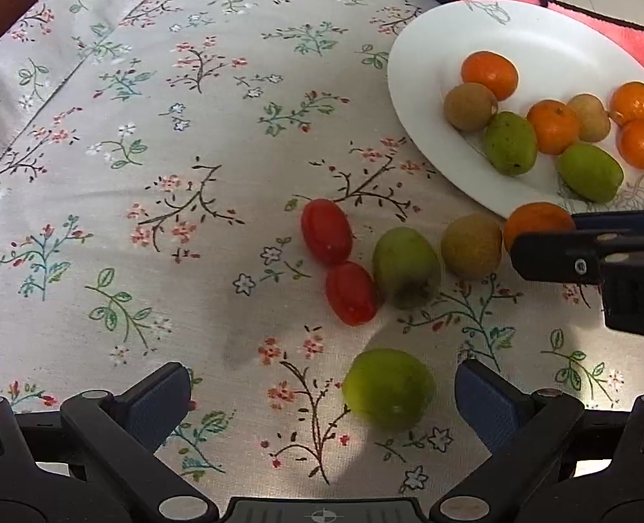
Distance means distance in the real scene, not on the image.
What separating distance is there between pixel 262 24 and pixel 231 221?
6.87 inches

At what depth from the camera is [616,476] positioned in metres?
0.058

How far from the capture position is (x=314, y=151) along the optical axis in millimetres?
242

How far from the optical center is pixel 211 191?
0.745 feet

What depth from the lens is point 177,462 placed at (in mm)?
166

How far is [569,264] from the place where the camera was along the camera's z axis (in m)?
0.147

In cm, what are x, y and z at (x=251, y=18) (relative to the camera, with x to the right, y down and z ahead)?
(-5.1, -17.5, 31.3)

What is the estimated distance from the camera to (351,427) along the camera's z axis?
176 millimetres

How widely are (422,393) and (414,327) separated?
0.119 feet

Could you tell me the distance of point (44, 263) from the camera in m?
0.205

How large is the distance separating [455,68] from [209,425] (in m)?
0.242

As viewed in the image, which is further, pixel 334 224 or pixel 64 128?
pixel 64 128

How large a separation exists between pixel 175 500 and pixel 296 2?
357 mm

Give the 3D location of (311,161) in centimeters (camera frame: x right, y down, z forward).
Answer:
(-0.5, -5.0, 23.8)

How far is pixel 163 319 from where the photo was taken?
19.5 cm

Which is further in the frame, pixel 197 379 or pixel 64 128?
pixel 64 128

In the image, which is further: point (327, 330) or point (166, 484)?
point (327, 330)
